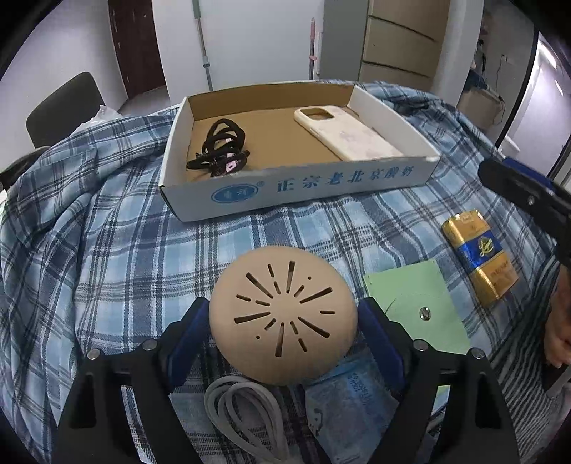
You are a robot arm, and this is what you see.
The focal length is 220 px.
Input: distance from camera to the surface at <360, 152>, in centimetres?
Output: I'd say 19.5 centimetres.
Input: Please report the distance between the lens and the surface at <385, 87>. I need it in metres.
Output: I'd say 0.279 metres.
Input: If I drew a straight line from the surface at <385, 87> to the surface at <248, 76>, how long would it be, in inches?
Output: It comes to 43.2 inches.
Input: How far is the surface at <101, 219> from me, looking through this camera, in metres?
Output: 0.159 metres, roughly.
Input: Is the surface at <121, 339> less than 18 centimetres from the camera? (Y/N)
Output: Y.
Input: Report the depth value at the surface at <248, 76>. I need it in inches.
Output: The depth is 40.2 inches.
